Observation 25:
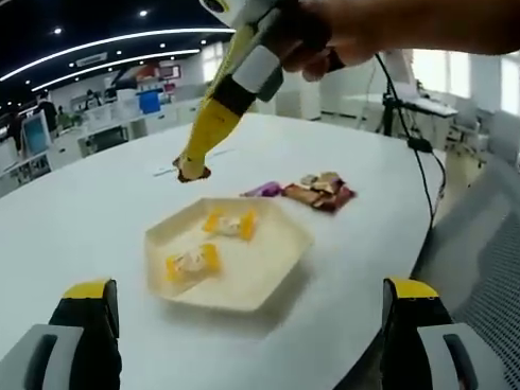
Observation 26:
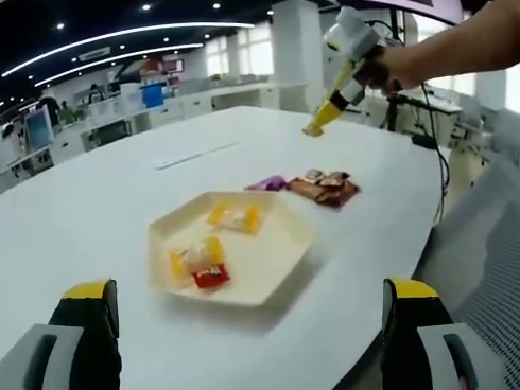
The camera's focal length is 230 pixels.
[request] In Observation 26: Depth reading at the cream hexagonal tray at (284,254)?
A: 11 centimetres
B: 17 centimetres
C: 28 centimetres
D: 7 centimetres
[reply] C
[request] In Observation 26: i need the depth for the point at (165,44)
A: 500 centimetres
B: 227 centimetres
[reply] A
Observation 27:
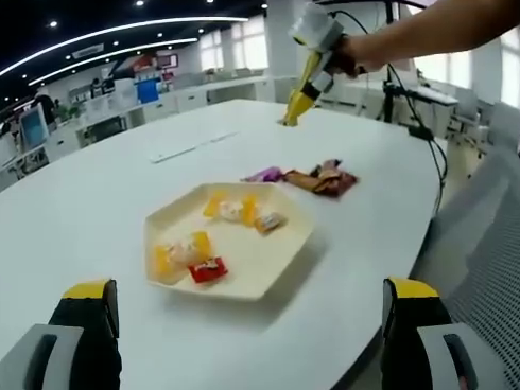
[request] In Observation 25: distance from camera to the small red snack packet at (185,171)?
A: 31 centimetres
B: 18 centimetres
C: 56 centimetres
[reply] B
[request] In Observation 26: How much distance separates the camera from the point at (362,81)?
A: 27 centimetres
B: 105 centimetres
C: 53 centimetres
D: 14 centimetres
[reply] A
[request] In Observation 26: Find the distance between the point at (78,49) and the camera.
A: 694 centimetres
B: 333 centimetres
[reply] B
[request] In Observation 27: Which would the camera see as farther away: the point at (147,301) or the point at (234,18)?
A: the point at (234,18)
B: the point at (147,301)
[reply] A
